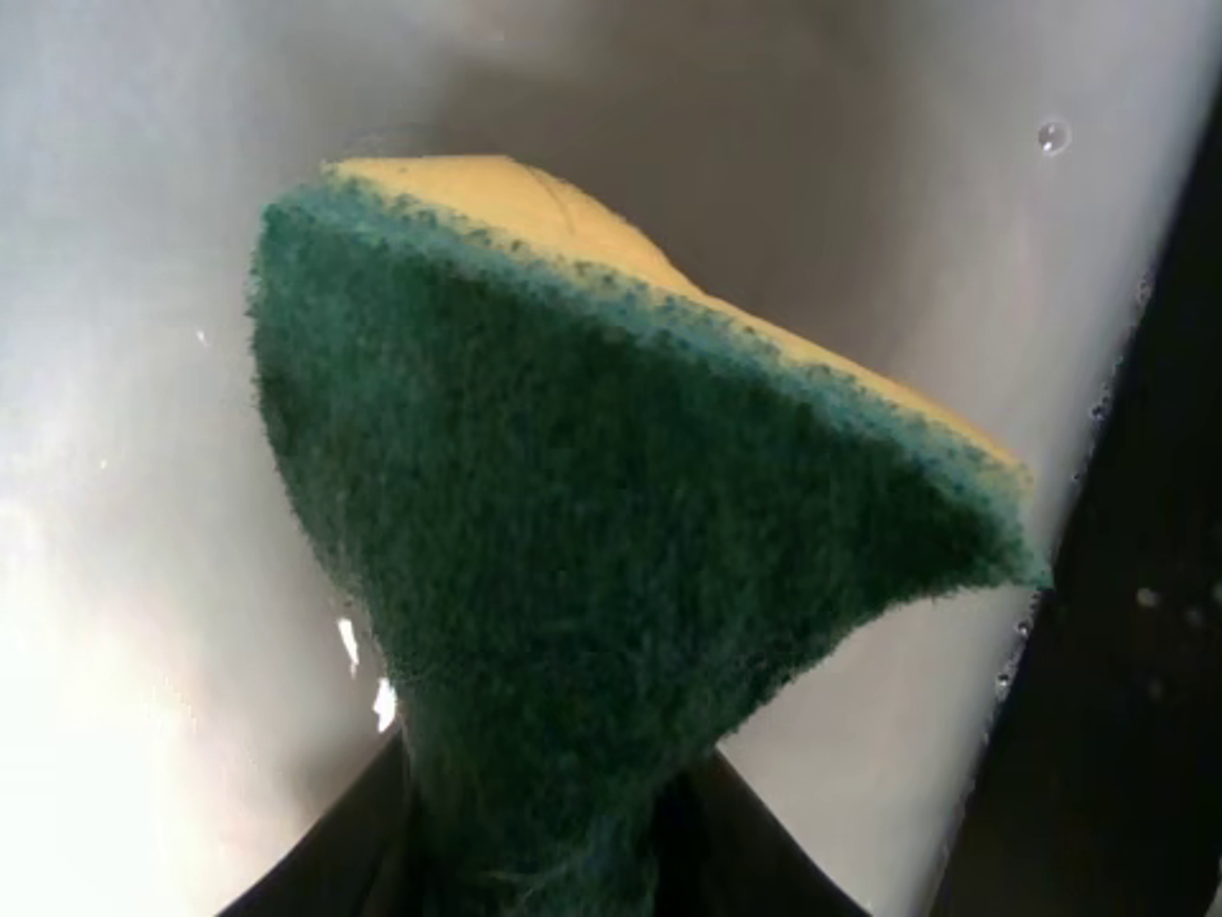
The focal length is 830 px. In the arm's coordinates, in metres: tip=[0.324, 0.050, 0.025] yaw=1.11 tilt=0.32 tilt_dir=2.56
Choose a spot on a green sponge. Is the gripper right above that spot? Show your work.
Green sponge: pixel (622, 495)
Where the gripper would land: (542, 752)
Gap right in the picture ≈ 0.005 m
Gap up in the picture ≈ 0.035 m
Picture right, in the arm's axes = (cos(yaw), sin(yaw)) = (cos(1.11), sin(1.11)) = (0.445, 0.896)
Picture up, in the arm's axes = (-sin(yaw), cos(yaw)) = (-0.896, 0.445)
Move = gap right × picture right + gap up × picture up = 0.005 × (0.445, 0.896) + 0.035 × (-0.896, 0.445) = (-0.029, 0.020) m
Goal = tip + move = (0.324, 0.050) + (-0.029, 0.020) = (0.295, 0.070) m
Distance to move = √((-0.029)² + 0.020²) = 0.035 m
Lined up (within 0.02 m)? 0.035 ≥ 0.02, so no
